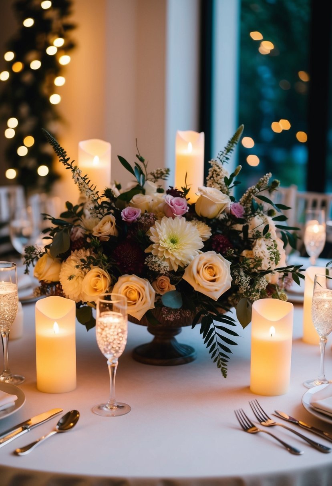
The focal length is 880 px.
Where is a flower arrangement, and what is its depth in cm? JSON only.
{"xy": [169, 249], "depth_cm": 151.3}
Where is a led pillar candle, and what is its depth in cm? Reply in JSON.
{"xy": [56, 345], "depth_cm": 147.4}
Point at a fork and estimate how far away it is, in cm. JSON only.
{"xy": [271, 423], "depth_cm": 137.0}
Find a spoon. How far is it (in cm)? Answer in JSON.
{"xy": [59, 427], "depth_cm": 134.2}
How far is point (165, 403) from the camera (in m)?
1.46
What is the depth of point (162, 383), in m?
1.54
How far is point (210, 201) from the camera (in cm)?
160.7
